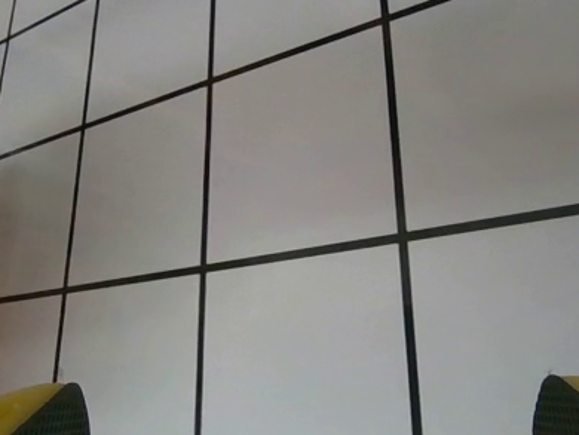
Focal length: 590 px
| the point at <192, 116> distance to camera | 12 inches. |
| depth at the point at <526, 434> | 7 inches. |
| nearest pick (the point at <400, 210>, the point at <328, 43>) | The point at <400, 210>. |
